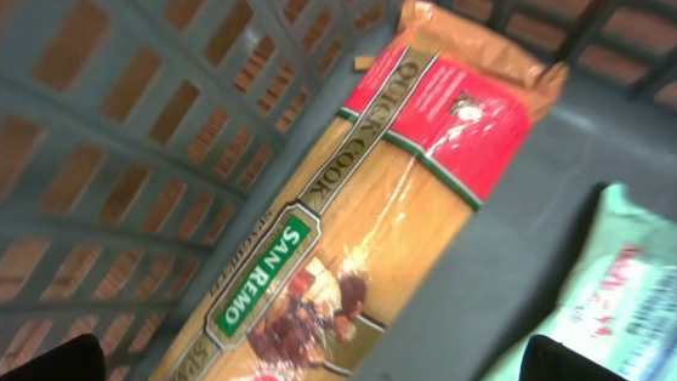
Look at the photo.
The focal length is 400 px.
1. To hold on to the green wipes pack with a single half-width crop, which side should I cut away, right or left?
left
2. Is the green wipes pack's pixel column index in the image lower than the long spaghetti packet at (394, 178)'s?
no
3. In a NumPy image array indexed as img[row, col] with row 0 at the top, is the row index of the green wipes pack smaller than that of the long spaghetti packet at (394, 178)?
no
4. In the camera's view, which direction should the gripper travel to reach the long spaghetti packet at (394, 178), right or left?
right
